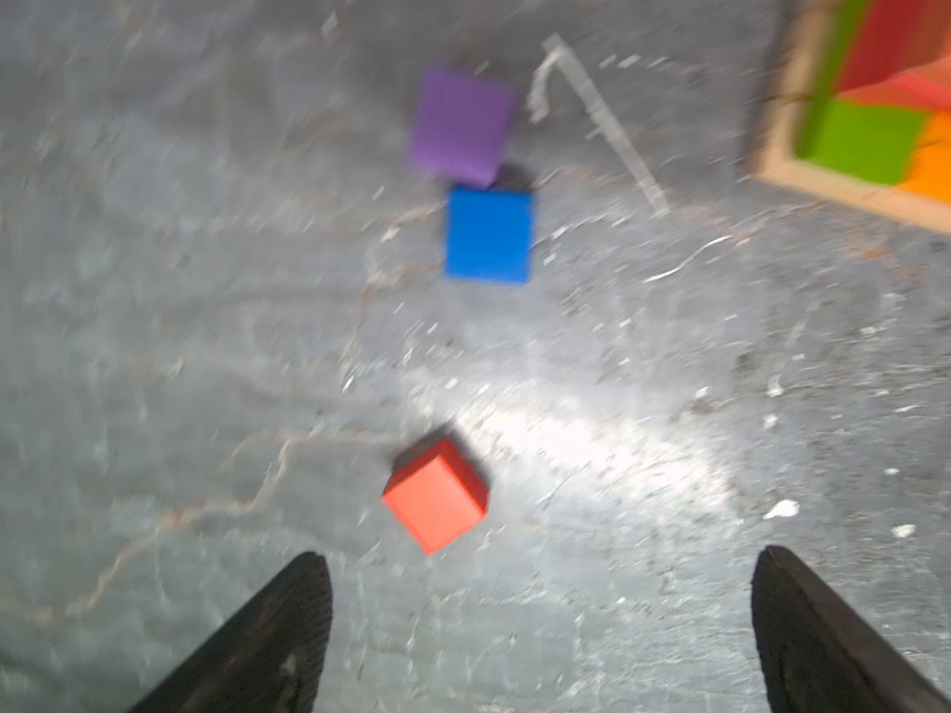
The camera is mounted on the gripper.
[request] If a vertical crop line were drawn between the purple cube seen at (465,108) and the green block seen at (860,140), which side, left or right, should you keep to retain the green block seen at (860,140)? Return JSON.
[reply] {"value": "right"}
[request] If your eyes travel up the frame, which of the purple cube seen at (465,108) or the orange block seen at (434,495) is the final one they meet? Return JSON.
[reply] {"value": "the purple cube"}
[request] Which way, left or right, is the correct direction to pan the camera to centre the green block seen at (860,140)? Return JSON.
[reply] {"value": "right"}
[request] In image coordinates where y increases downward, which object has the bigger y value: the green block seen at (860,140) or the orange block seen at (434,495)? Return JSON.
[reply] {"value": "the orange block"}
